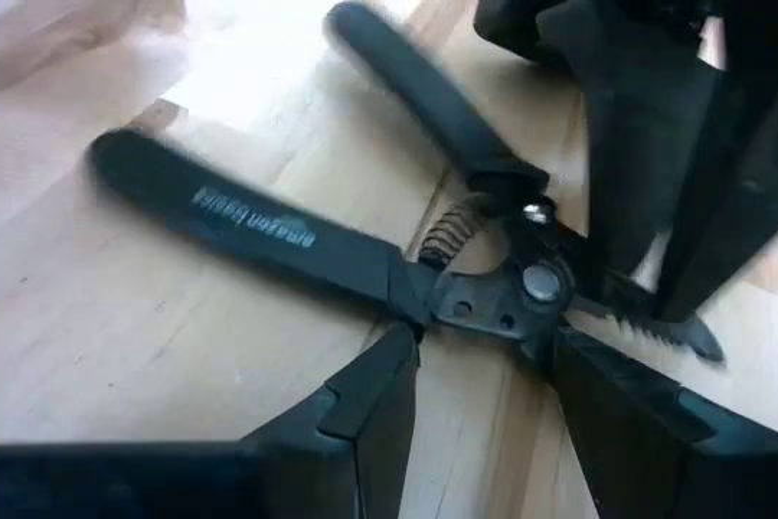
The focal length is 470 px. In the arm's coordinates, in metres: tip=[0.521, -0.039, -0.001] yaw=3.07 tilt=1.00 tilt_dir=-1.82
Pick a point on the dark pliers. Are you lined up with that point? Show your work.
Dark pliers: at (471, 281)
Spot straight below the gripper: (489, 345)
Gap right in the picture ≈ -0.006 m
Gap up in the picture ≈ 0.013 m
Picture right, in the arm's axes = (cos(yaw), sin(yaw)) = (cos(3.07), sin(3.07)) = (-0.997, 0.072)
Picture up, in the arm's axes = (-sin(yaw), cos(yaw)) = (-0.072, -0.997)
Move = gap right × picture right + gap up × picture up = -0.006 × (-0.997, 0.072) + 0.013 × (-0.072, -0.997) = (0.005, -0.013) m
Goal = tip + move = (0.521, -0.039) + (0.005, -0.013) = (0.526, -0.052) m
Length of the move = √(0.005² + (-0.013)²) = 0.014 m
Lined up (within 0.02 m)? 0.014 < 0.02, so yes
